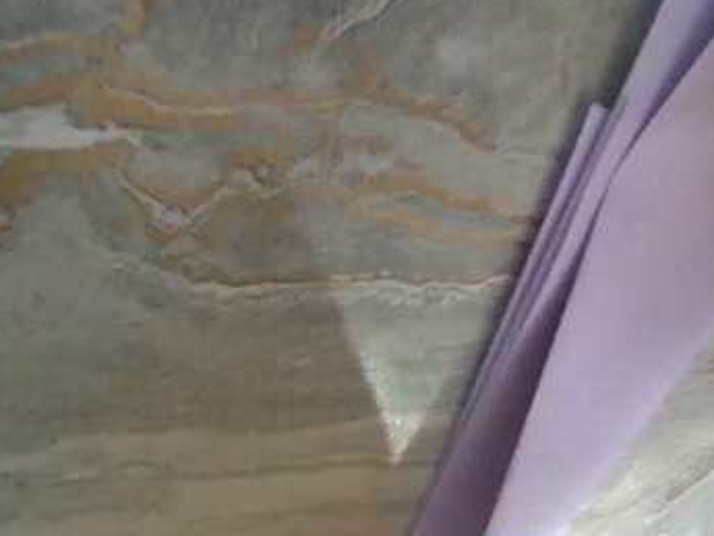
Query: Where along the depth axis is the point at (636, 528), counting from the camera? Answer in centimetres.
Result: 12.6 cm
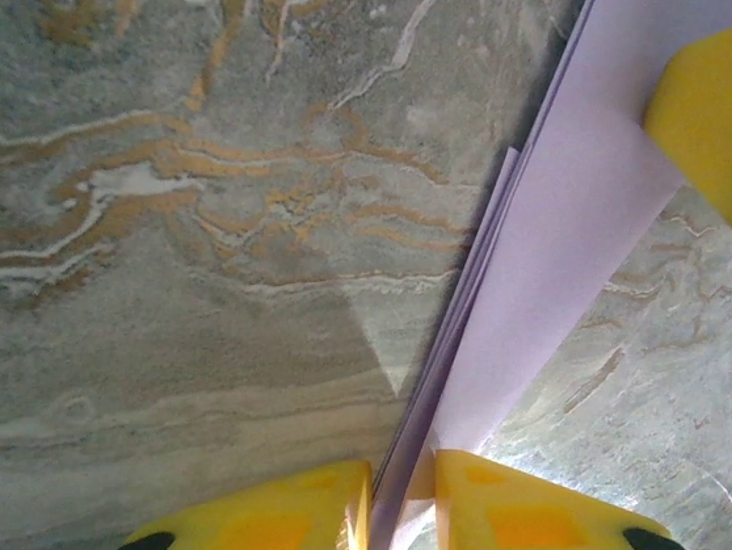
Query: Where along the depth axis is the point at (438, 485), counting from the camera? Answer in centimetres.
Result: 8.2 cm
